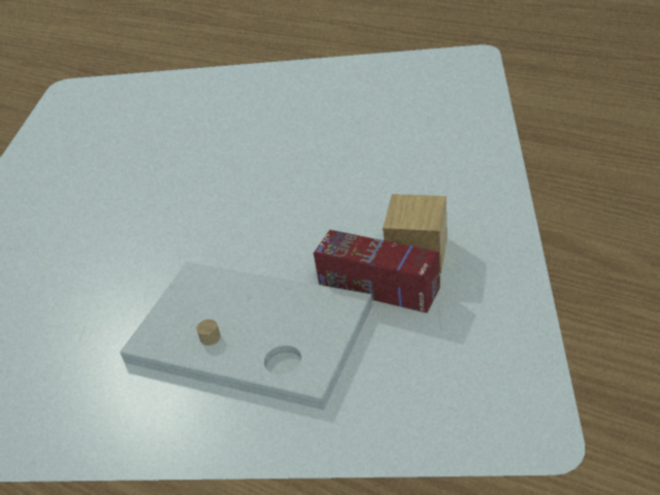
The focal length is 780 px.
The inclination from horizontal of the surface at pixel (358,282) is 90 degrees.
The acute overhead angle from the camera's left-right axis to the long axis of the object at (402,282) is 25 degrees.
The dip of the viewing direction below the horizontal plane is 40 degrees.
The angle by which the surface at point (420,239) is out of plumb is 0 degrees.
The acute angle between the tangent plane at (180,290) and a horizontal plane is 0 degrees.
